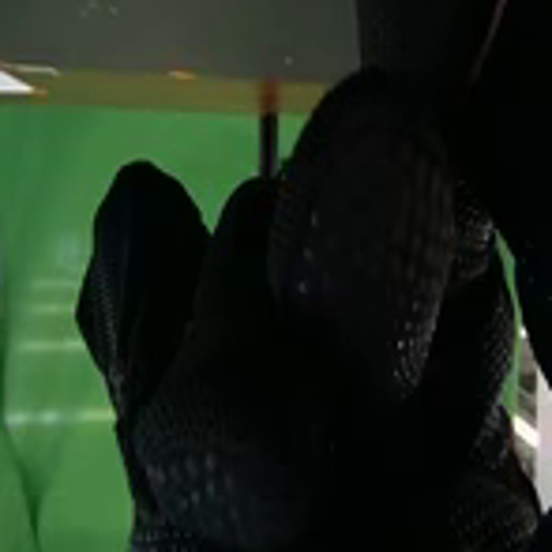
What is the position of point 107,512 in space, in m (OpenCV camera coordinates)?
(-0.505, 0.400, 1.392)

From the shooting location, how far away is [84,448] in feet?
4.49

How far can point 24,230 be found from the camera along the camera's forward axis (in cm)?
131.0

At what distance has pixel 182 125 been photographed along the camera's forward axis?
51.91 inches

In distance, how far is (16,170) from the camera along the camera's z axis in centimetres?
130.0

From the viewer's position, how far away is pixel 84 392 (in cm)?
135.7

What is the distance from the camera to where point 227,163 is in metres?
1.32

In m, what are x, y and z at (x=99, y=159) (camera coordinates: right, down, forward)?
(-0.515, -0.197, 1.316)

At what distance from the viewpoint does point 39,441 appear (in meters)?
1.35

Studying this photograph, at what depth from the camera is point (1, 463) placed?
1337 millimetres

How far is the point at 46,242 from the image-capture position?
1.32 m
